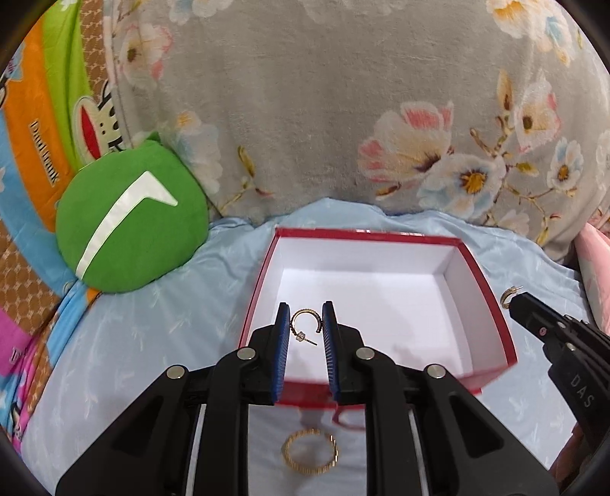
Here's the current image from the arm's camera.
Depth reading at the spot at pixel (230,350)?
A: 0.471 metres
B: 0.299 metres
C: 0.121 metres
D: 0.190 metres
B

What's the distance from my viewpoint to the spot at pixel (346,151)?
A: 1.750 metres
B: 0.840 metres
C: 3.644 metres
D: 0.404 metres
D

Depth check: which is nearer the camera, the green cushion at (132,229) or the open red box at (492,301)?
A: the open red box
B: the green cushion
A

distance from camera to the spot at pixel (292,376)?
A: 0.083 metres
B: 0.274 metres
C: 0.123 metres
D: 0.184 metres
B

